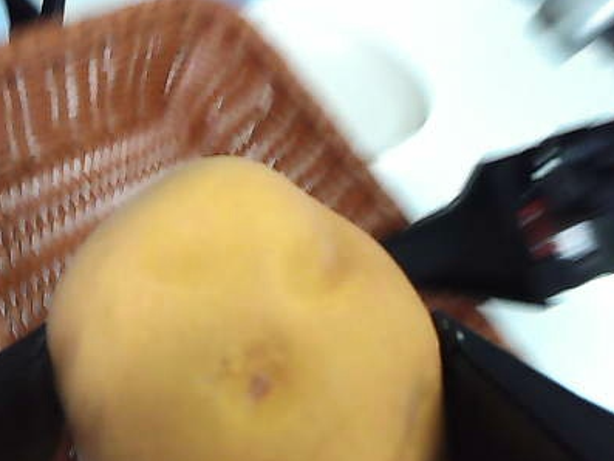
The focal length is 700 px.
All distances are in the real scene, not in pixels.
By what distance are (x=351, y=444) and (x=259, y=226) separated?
3.2cm

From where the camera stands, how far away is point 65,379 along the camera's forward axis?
0.10 m

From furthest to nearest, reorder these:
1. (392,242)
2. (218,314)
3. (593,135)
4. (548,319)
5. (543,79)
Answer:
(543,79) → (548,319) → (392,242) → (593,135) → (218,314)

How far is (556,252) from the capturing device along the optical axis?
268 mm

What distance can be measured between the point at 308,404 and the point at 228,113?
32.8 cm

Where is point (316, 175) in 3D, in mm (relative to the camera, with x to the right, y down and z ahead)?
(5, -29, 374)

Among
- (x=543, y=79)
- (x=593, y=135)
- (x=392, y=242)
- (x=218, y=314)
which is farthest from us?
(x=543, y=79)

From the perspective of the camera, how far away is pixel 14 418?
0.10m

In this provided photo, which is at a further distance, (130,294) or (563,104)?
(563,104)

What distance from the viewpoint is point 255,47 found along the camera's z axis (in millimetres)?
386

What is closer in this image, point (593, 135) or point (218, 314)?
point (218, 314)

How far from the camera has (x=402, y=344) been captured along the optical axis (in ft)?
0.34

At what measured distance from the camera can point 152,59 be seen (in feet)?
1.27

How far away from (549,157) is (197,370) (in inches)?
8.28

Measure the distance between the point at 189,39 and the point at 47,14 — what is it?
0.23 meters

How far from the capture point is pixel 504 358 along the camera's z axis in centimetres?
11.4

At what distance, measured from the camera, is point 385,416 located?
98 mm

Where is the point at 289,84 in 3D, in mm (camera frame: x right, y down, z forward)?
(-9, -79, 378)

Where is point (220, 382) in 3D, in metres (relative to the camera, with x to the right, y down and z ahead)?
(-0.011, 0.020, 0.091)

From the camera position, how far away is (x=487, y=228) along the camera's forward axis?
282 mm

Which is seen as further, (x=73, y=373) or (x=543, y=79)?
(x=543, y=79)

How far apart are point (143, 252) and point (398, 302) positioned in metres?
0.04

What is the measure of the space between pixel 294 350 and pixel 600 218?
0.654ft
